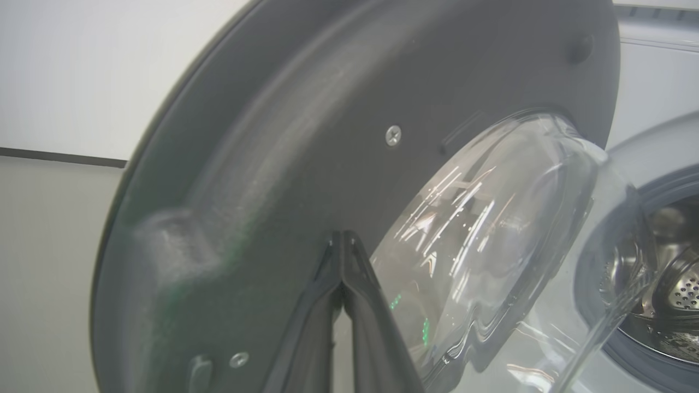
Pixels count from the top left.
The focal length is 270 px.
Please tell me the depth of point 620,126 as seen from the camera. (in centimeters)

It's roughly 30.4 cm from the lens.

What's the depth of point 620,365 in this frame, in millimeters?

356 mm.

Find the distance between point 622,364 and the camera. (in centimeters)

Roughly 35.6 cm.

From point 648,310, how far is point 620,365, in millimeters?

Looks like 94 mm.

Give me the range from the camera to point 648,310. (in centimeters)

It's 32.9 cm away.

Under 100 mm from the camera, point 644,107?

no

